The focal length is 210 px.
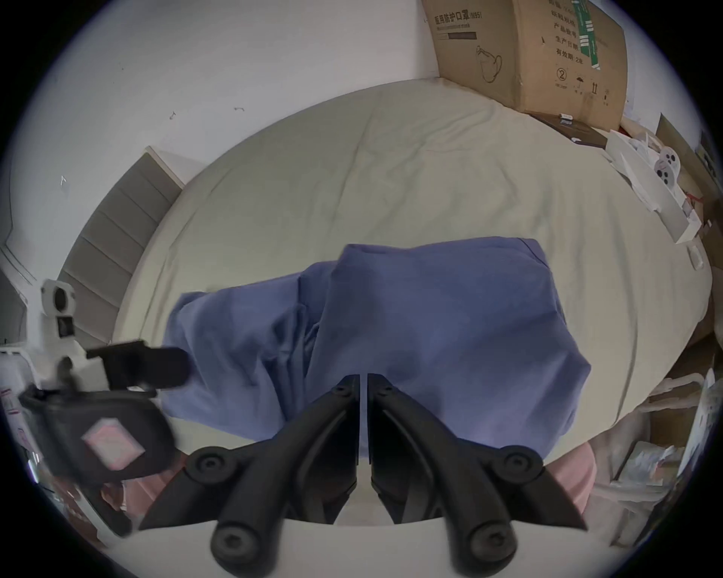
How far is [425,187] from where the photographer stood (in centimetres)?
23.8

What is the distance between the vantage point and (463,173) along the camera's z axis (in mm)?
234

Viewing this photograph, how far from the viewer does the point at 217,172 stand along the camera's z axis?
63.1cm

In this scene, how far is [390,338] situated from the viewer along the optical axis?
147 millimetres

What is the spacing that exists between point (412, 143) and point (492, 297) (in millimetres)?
298

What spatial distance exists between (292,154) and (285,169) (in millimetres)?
73

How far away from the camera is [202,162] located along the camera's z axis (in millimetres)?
840

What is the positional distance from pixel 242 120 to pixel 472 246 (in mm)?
1166

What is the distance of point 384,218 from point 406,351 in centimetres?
15.3

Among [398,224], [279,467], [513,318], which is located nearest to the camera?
[279,467]

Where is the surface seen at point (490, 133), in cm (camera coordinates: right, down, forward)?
(22.8, -27.6, 26.7)

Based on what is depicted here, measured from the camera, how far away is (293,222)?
0.278m

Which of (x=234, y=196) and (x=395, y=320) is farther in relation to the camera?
(x=234, y=196)

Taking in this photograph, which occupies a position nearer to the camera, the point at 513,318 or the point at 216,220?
the point at 513,318

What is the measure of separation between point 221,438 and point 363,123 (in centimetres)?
62.0

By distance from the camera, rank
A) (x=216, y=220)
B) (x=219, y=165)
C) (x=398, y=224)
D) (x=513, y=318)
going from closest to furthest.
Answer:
(x=513, y=318) → (x=398, y=224) → (x=216, y=220) → (x=219, y=165)

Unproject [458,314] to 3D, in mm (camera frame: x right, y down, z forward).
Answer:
(68, 17, 140)

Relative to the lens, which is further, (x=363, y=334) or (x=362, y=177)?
(x=362, y=177)

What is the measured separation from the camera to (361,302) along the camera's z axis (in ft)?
0.540

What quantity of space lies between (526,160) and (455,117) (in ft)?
0.649

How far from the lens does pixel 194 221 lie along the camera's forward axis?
44.3 centimetres

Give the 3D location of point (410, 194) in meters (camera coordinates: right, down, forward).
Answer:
(0.059, -0.114, 0.238)

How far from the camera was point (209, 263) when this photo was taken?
309 mm
